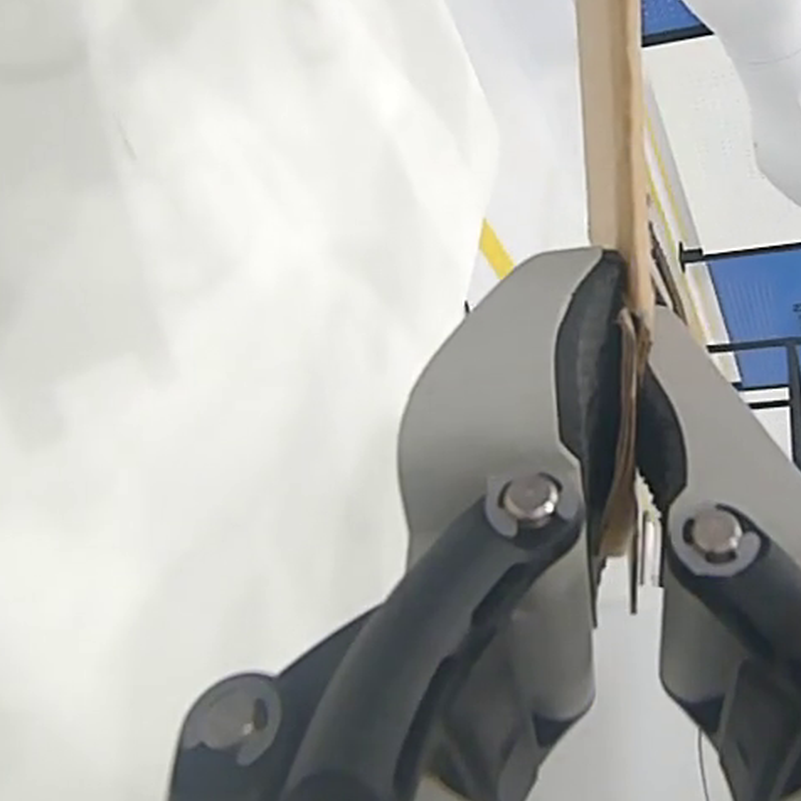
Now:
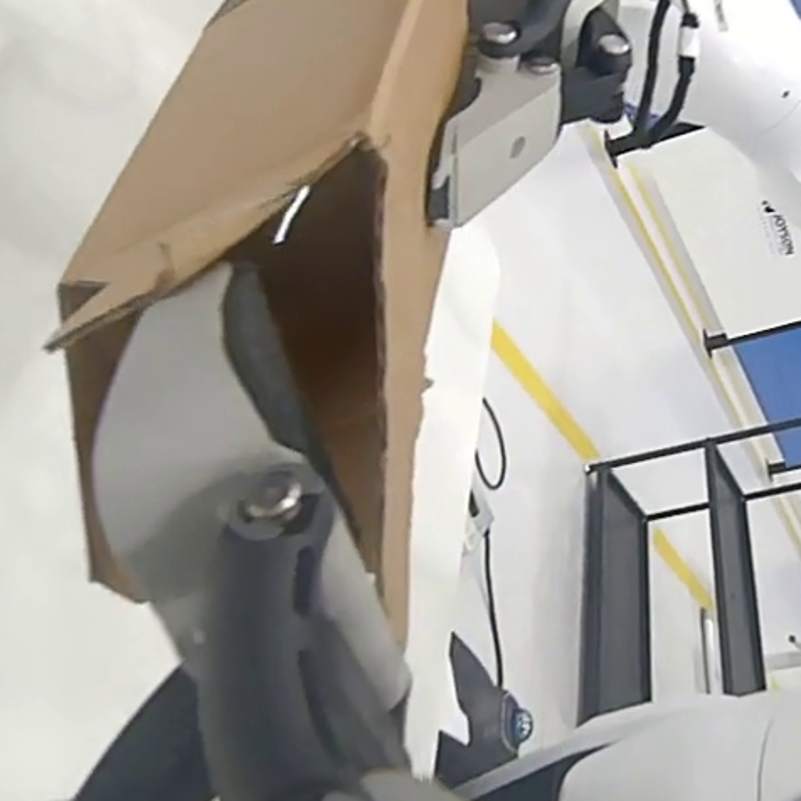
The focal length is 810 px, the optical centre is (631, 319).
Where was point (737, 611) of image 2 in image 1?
hidden
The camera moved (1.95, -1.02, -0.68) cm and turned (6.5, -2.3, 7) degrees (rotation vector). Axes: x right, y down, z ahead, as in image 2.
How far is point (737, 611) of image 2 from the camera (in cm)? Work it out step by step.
Same point in image 1: hidden, so can't triangulate
Depth by eye: about 209.6 cm
